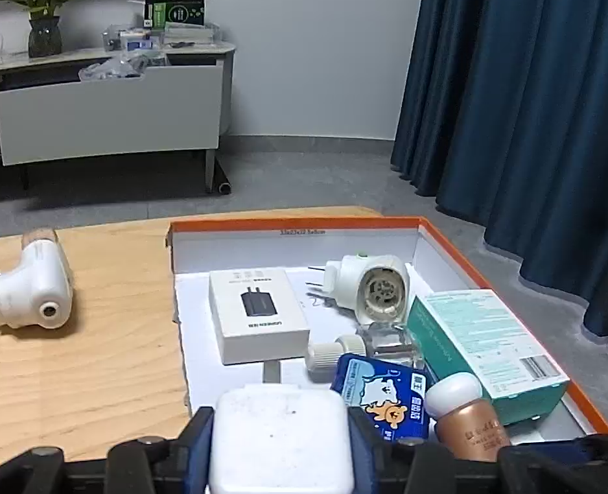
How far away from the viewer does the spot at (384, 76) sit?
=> approx. 6.0 feet
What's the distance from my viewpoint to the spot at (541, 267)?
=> approx. 4.0 feet
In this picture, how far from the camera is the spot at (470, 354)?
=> approx. 0.9 feet
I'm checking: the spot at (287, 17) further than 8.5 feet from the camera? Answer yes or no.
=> no
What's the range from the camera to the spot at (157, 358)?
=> approx. 1.0 feet
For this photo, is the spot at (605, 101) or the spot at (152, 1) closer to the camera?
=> the spot at (605, 101)
